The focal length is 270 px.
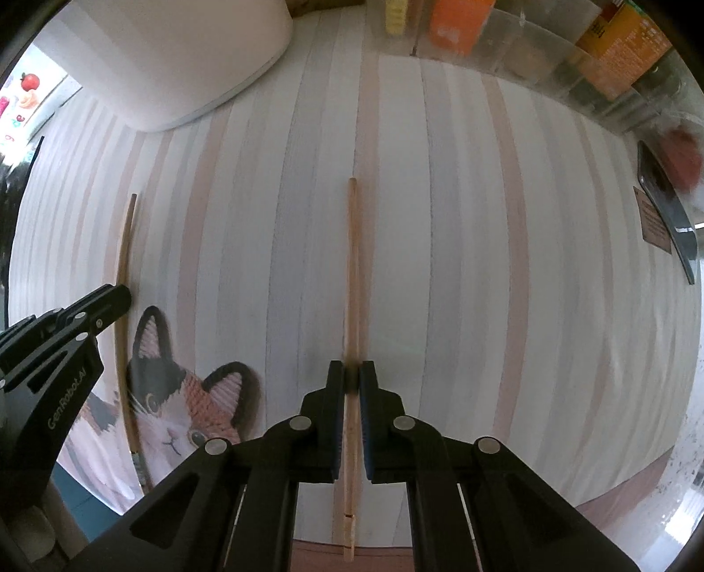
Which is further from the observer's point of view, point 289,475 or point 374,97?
point 374,97

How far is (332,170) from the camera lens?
153 millimetres

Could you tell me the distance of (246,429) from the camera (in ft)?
0.480

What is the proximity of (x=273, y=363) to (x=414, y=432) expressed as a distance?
0.342ft

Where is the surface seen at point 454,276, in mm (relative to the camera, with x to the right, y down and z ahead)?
(57, -5, 143)

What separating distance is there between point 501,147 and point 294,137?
0.463 feet

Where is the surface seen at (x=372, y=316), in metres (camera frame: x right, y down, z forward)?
(0.011, 0.016, 0.145)

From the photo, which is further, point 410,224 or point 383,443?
point 410,224

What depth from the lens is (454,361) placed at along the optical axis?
0.140 metres

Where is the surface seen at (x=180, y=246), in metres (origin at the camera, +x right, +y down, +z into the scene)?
(-0.123, -0.029, 0.166)

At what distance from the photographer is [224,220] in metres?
0.164

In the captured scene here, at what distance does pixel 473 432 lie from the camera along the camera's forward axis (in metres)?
0.135

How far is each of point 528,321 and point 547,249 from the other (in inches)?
1.91

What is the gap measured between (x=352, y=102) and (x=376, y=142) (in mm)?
40

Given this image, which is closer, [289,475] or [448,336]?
[289,475]

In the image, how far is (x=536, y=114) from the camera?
0.485 feet

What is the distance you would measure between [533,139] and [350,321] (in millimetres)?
189

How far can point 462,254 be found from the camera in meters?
0.144

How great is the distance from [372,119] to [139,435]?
1.007 ft

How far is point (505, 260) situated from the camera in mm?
142

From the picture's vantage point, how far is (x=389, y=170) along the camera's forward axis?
0.151m
